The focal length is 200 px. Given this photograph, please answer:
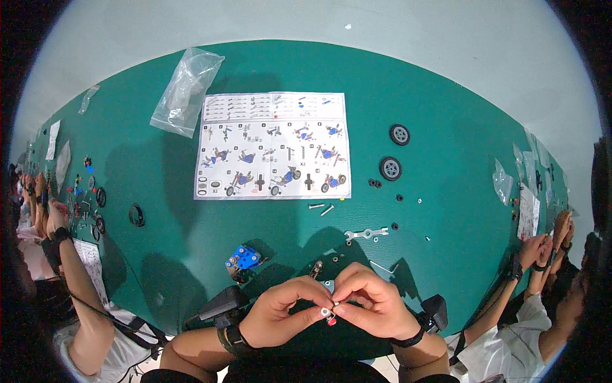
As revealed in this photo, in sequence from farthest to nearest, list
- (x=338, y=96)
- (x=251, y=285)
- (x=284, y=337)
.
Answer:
(x=338, y=96) → (x=251, y=285) → (x=284, y=337)

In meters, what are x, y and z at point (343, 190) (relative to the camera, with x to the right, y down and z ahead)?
(0.050, 0.005, 0.275)

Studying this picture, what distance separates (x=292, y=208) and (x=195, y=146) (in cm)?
17.8

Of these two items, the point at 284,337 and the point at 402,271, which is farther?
the point at 402,271

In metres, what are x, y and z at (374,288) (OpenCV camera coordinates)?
(0.071, 0.108, 0.181)

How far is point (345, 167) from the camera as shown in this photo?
0.281 metres

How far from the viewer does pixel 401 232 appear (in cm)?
27.9

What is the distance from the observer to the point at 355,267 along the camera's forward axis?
21.1 cm

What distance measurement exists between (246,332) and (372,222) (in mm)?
227

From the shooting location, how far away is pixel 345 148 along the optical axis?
0.284 meters

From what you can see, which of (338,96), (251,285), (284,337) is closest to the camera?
(284,337)

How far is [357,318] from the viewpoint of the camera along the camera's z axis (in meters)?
0.172

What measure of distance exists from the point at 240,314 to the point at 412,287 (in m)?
0.274

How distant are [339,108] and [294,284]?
0.255m

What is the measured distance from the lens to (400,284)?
27.2cm

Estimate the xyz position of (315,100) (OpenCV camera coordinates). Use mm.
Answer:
(13, -137, 292)

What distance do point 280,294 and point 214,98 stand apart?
11.54 inches

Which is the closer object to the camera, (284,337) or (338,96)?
(284,337)

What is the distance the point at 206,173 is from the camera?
261 mm

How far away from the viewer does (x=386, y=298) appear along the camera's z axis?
0.583ft

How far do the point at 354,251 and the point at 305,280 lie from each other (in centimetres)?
10.2

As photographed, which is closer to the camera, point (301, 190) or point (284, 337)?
point (284, 337)

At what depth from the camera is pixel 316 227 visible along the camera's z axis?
269 millimetres
